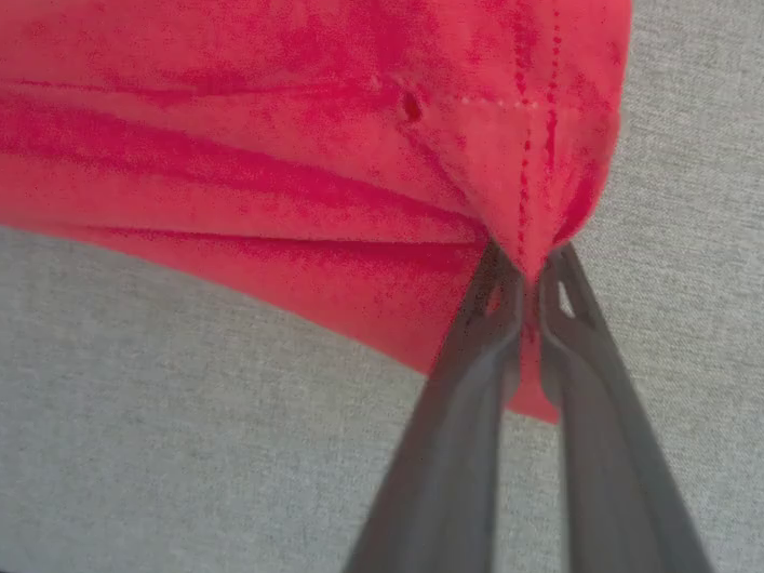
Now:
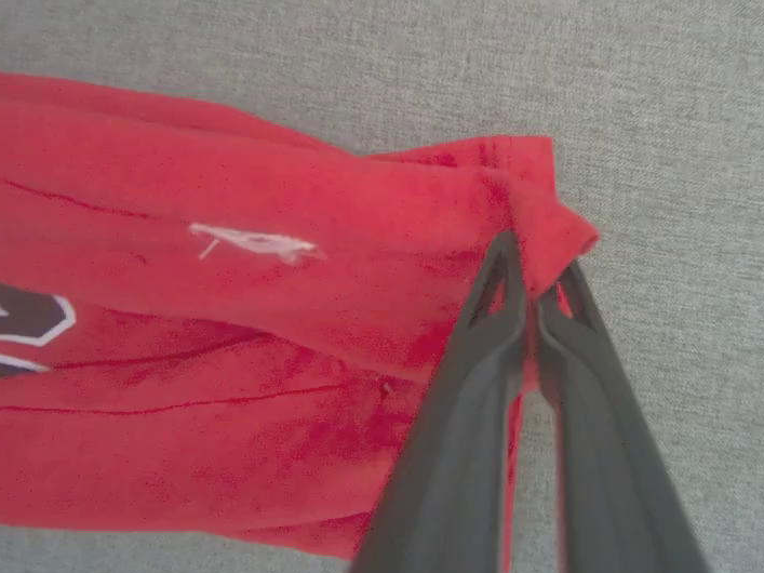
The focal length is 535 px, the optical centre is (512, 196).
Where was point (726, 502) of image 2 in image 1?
[711, 435]
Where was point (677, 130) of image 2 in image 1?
[695, 77]
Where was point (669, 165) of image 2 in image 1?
[685, 112]
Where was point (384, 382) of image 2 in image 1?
[391, 310]
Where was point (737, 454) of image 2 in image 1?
[725, 391]
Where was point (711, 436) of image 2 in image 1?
[703, 374]
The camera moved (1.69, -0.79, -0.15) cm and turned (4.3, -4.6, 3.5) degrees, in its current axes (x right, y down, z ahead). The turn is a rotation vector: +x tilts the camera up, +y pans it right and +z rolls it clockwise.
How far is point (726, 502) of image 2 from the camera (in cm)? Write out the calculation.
Match in image 1: (711, 435)
Lens distortion: small
Without the rotation = (711, 435) rotated by (-4.3, 4.6, -3.5) degrees = (787, 480)
Shift in x = 787 − 726 = 61 px
Pixels from centre = 787 − 512 = 275 px
Depth = (focal length × move right − pixels from centre × move ahead) ÷ shift = (535 × 1.69 − 275 × (-0.15)) ÷ 61 = (904.15 − (-41.25)) ÷ 61 = 945.4 ÷ 61 = 15.5 cm
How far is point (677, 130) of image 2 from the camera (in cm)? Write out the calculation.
Match in image 1: (695, 77)
Lens distortion: small
Without the rotation = (695, 77) rotated by (-4.3, 4.6, -3.5) degrees = (735, 103)
Shift in x = 735 − 677 = 58 px
Pixels from centre = 735 − 512 = 223 px
Depth = (focal length × move right − pixels from centre × move ahead) ÷ shift = (535 × 1.69 − 223 × (-0.15)) ÷ 58 = (904.15 − (-33.45)) ÷ 58 = 937.6 ÷ 58 = 16.2 cm
